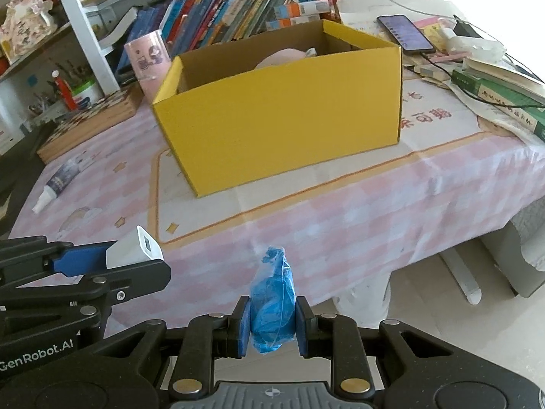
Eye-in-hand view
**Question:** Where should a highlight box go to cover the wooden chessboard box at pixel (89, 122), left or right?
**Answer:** Left.

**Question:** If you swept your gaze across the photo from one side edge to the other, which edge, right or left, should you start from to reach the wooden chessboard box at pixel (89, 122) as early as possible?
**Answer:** Left.

